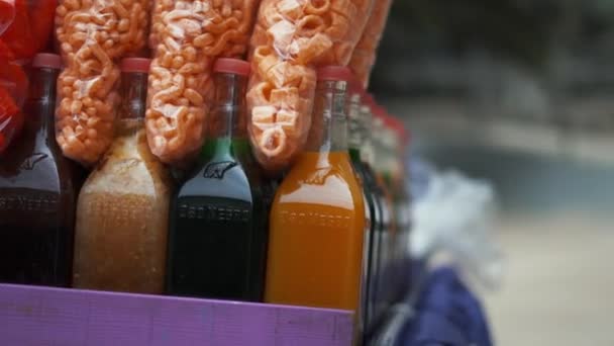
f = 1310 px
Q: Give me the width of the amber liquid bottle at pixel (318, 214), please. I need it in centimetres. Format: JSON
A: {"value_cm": 8.0}
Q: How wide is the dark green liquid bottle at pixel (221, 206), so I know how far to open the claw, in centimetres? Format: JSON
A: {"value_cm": 8.2}
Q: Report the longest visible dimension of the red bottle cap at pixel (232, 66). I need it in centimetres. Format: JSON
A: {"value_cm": 3.4}
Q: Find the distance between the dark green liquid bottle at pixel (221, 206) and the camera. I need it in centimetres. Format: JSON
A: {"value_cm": 113.7}
